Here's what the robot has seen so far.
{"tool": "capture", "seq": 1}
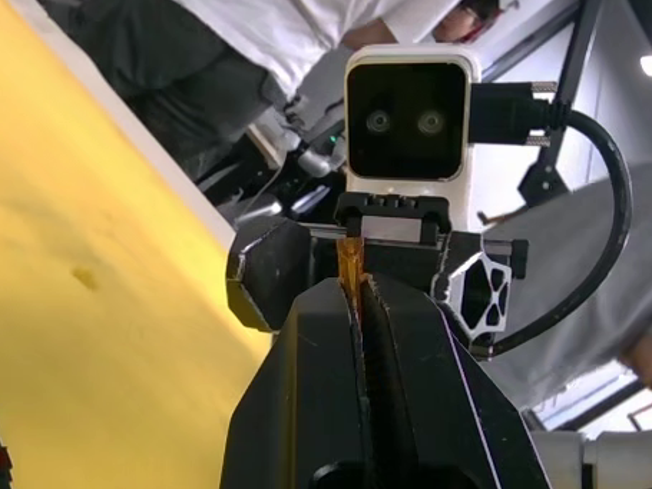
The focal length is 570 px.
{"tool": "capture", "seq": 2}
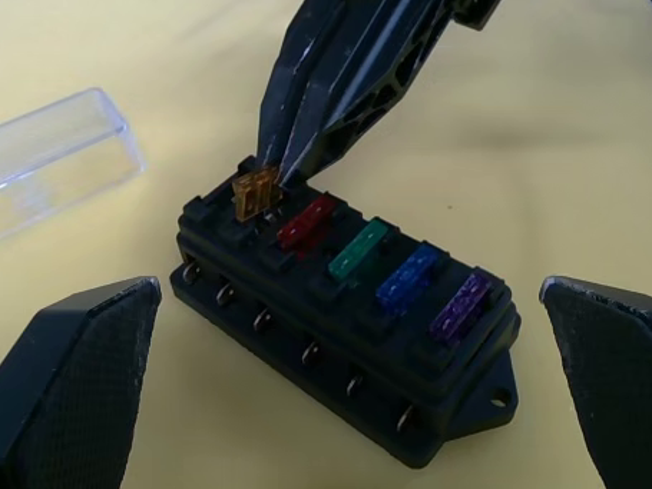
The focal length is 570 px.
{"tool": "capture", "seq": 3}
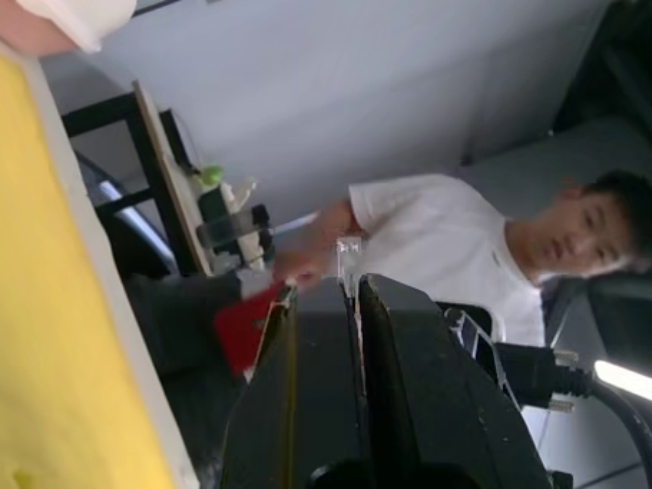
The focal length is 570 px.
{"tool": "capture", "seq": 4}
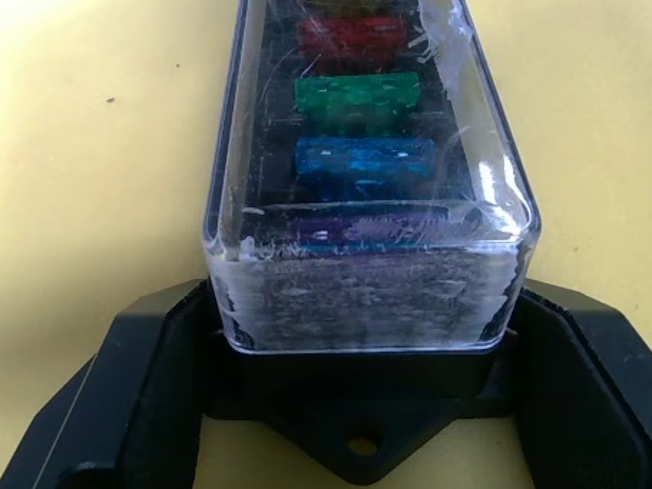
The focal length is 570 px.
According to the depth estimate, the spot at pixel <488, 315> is 7.0 centimeters from the camera.
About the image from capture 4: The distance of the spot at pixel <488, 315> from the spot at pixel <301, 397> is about 2.9 centimeters.
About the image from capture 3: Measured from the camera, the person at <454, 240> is 103.1 centimeters away.
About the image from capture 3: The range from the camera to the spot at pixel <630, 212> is 97.3 centimeters.
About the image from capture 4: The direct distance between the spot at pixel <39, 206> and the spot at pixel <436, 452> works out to 9.6 centimeters.
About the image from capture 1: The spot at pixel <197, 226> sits 61.6 centimeters from the camera.
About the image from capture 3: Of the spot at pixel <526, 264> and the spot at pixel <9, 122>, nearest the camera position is the spot at pixel <9, 122>.
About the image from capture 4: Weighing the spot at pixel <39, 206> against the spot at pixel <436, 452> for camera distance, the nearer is the spot at pixel <436, 452>.
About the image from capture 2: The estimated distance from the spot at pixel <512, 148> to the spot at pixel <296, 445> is 14.3 centimeters.
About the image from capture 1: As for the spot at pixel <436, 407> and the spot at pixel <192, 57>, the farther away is the spot at pixel <192, 57>.
